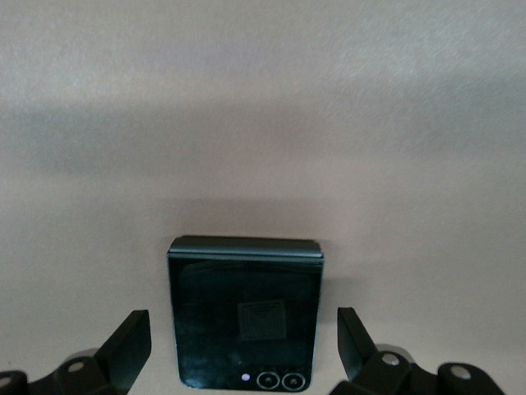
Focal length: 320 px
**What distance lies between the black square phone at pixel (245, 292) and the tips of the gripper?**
Roughly 2.2 cm

